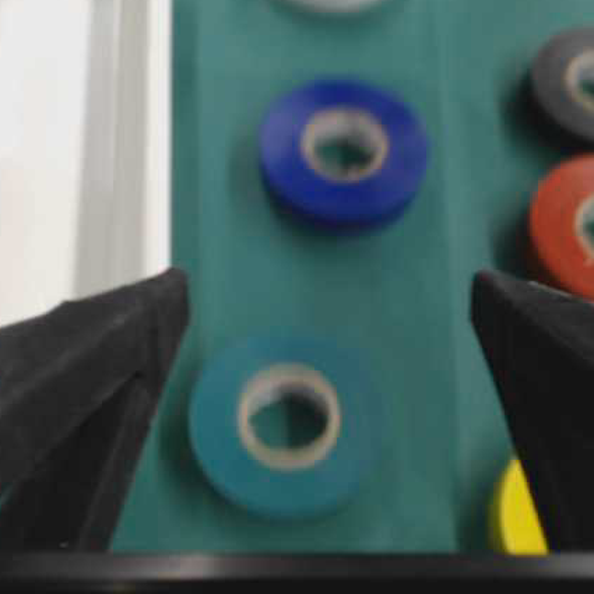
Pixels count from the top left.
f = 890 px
### Not the length, the width: how wide is the glossy blue roll seen at (372, 201) (inches)?
2.9 inches

